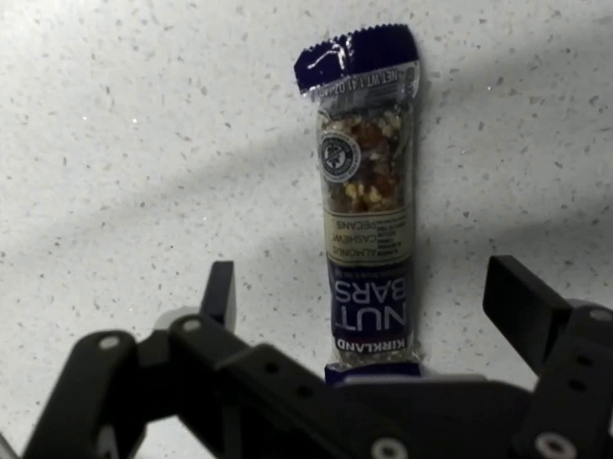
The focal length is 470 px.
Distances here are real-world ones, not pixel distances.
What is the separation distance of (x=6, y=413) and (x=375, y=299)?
0.744ft

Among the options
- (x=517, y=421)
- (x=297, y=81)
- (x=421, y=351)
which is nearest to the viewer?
(x=517, y=421)

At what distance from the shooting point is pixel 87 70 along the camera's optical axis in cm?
18.7

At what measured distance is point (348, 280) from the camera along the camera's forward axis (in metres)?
0.20

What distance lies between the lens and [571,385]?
3.54 inches

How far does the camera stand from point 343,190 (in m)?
0.19

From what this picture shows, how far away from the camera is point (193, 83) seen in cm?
18.7

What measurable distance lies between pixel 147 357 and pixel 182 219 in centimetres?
10.7

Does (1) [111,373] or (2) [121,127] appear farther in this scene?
(2) [121,127]

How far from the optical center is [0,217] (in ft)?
0.70

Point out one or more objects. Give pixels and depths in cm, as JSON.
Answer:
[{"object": "nut bar", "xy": [369, 204], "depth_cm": 18.6}]

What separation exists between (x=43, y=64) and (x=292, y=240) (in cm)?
12.8

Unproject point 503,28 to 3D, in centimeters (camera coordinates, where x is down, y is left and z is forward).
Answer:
(-7.3, -7.1, 17.5)

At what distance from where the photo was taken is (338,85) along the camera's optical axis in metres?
0.18

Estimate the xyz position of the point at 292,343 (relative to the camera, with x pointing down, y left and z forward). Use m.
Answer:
(0.056, 0.007, 0.230)

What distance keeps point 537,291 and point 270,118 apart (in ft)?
0.38

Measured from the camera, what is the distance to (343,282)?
0.657 ft

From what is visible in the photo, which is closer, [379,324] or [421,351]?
[379,324]
